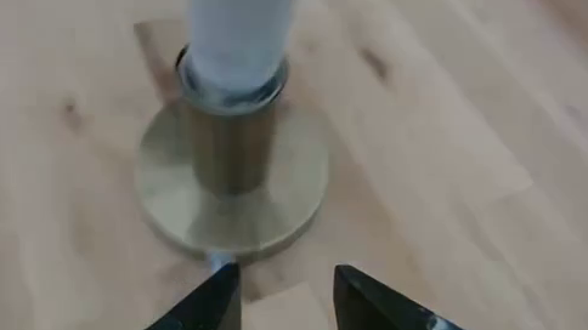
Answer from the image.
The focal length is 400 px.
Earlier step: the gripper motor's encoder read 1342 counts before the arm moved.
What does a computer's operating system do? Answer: It manages the computer's hardware and lets other programs run.
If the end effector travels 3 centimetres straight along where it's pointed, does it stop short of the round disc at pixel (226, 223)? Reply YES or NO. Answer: YES.
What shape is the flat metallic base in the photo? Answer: The flat metallic base is round, like a disc.
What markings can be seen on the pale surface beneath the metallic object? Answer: Wood grain with dark knots
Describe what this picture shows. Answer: A blurry view shows a metallic cylinder on a round base, with a whitish piece in its top, standing on a pale wooden surface, and dark gripper fingers at the bottom edge.
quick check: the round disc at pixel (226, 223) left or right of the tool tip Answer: Left.
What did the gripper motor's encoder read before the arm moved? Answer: 1342 counts
